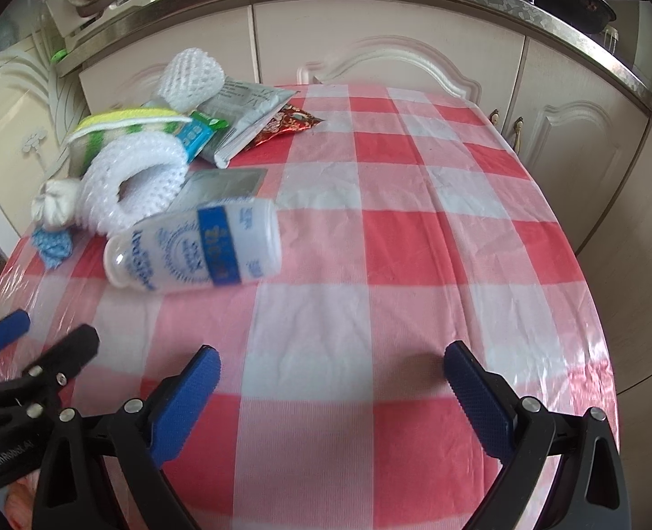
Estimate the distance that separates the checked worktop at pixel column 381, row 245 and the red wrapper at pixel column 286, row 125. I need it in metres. About 0.151 metres.
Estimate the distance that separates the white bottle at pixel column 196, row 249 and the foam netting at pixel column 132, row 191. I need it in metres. About 0.109 metres.
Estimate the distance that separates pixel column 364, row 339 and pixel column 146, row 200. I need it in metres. About 0.160 metres.
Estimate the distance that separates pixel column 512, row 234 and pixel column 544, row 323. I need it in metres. About 0.067 metres.
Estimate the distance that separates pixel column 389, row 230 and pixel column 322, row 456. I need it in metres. About 0.126 metres.
